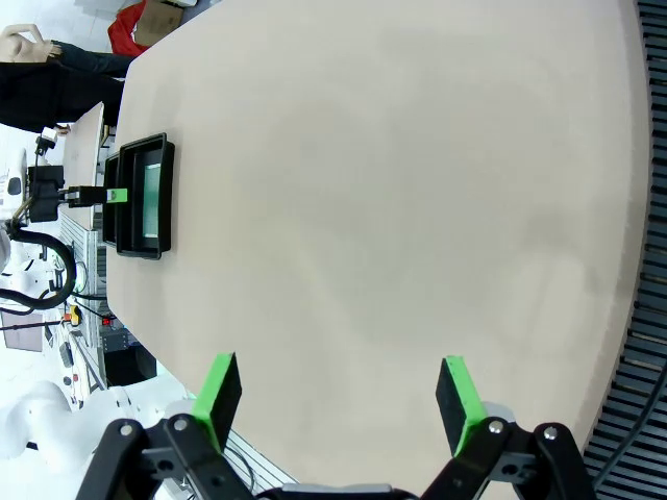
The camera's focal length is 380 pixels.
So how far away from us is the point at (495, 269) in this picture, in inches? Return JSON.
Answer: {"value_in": 9.2}
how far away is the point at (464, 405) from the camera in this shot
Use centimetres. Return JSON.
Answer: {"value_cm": 9.9}
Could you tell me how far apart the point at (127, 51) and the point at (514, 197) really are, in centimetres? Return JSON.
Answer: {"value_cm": 321.8}
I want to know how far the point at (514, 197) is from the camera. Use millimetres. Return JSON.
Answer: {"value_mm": 223}
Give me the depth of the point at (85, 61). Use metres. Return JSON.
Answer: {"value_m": 2.115}
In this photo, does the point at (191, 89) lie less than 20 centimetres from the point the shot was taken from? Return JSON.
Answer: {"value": false}
